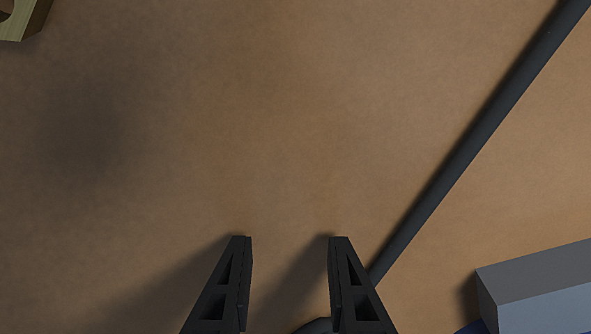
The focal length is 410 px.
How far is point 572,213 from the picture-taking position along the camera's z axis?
0.142m

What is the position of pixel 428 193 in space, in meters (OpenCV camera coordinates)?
(0.042, 0.008, 0.129)

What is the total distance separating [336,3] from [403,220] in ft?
0.245

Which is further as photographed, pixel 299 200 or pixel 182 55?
pixel 299 200

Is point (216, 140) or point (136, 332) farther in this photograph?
point (136, 332)

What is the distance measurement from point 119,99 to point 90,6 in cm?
2.4

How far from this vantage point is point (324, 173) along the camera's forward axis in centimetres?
12.7

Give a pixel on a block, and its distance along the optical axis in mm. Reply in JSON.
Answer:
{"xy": [538, 291], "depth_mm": 138}

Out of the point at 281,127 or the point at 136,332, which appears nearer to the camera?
the point at 281,127

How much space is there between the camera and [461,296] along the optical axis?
6.35 inches

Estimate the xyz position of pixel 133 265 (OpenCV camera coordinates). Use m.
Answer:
(-0.056, 0.034, 0.141)

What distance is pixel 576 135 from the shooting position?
0.412ft

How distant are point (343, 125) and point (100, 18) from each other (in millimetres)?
69

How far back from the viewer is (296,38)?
0.343 feet

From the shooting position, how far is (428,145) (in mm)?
124

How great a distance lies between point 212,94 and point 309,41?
1.17 inches

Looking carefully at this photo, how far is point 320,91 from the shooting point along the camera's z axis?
11.3 cm

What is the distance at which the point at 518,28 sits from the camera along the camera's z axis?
0.107 meters
